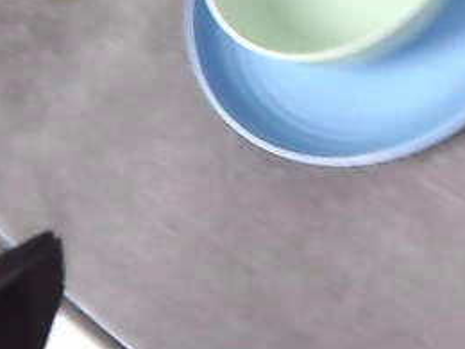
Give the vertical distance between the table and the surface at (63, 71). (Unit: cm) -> 0.0 centimetres
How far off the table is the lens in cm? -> 35.5 centimetres
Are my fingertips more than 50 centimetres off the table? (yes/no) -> No
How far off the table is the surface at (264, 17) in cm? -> 3.2 centimetres
